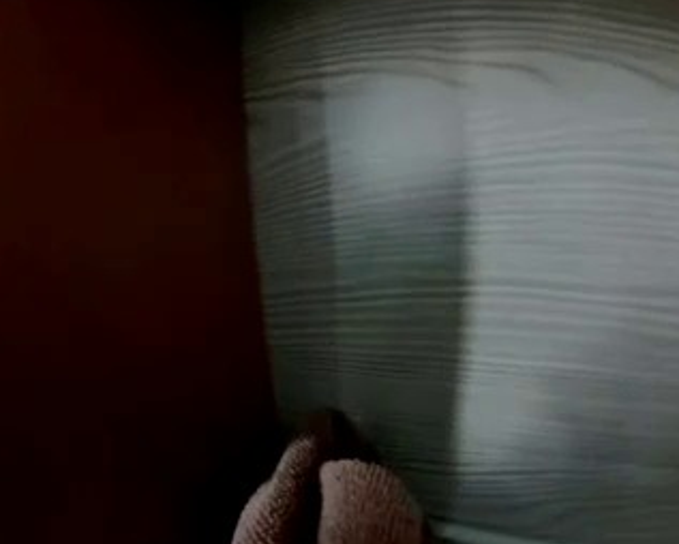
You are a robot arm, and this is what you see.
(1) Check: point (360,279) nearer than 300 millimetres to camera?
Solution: Yes.
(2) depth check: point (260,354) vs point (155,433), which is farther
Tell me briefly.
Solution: Point (260,354) is the farther one.
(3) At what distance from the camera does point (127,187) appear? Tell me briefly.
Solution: Looks like 88 millimetres.
